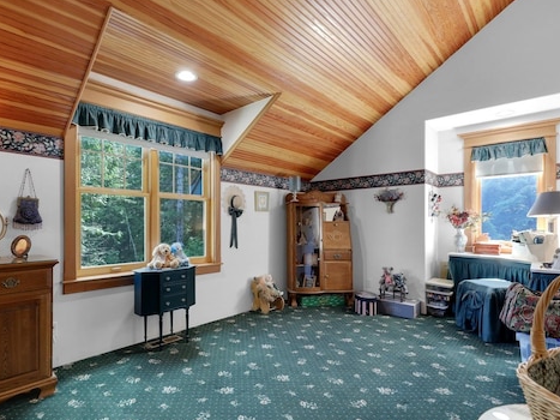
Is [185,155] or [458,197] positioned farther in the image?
[458,197]

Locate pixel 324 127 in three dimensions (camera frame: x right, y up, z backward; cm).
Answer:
(58, 112, -451)

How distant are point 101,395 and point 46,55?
243 centimetres

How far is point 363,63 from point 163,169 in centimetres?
253

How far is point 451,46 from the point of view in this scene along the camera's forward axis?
4.32 m

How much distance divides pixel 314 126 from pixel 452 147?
2.18 meters

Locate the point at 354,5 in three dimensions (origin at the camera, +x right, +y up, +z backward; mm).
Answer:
(617, 1761, -2906)

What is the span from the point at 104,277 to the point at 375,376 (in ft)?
8.40

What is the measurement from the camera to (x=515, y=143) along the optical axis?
455 centimetres

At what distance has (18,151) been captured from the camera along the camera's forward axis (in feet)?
7.64

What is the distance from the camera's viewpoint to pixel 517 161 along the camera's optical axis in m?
4.57

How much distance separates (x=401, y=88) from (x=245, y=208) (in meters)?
2.68

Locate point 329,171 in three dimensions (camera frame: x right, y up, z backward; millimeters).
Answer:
(784, 639, -5473)

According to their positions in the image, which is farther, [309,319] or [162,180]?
[309,319]

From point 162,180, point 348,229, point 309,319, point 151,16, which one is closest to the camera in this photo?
point 151,16

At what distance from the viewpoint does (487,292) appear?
11.9 ft

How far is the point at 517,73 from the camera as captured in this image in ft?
13.4

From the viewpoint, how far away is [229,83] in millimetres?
3251

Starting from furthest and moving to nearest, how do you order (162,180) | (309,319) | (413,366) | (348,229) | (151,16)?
(348,229)
(309,319)
(162,180)
(413,366)
(151,16)

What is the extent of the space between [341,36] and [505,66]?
2.30 metres

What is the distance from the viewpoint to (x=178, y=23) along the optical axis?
2.35 m

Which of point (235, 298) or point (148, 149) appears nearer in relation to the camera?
point (148, 149)

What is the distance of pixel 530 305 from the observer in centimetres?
286
